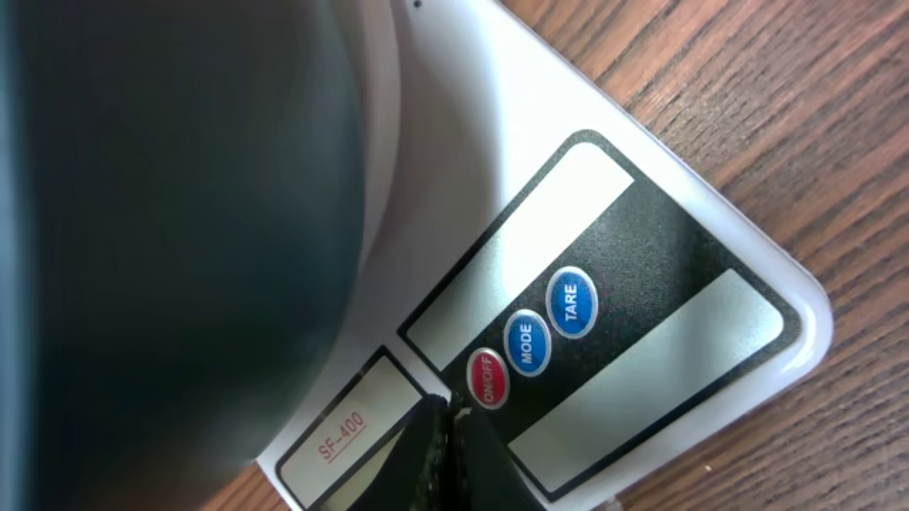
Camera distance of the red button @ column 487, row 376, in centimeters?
11
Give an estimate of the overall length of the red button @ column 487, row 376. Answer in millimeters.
15
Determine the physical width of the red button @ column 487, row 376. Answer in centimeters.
1
